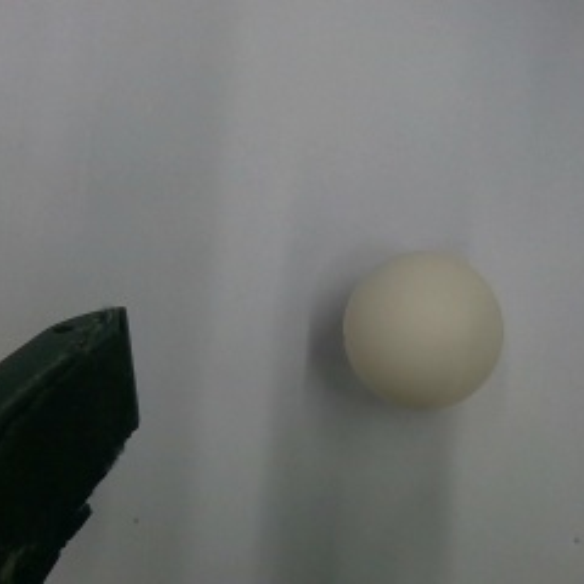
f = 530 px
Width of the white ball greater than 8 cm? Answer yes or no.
no
